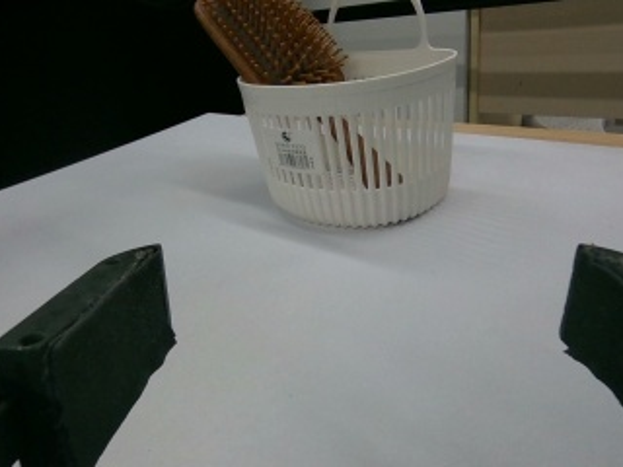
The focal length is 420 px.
- Looking at this photo, would you say the basket @ x=353, y=137 is nearer to the camera than the spot at pixel x=24, y=265? (Y/N)
- Y
- What's the z-distance of the small printed sticker @ x=293, y=150 from the camera?
- 281 mm
- Is the spot at pixel x=487, y=34 less than 600 mm away from where the picture was taken? (Y/N)
- N
- Which of these two is further from the camera: the spot at pixel x=59, y=215, the spot at pixel x=168, y=263?
- the spot at pixel x=59, y=215
- Quick one: depth of the spot at pixel x=45, y=271?
- 317 mm
- Estimate the camera's range to the spot at pixel x=606, y=162.
- 327 mm
- Please determine how far apart the spot at pixel x=187, y=267 and the small printed sticker @ x=293, y=150 are.
- 106 mm
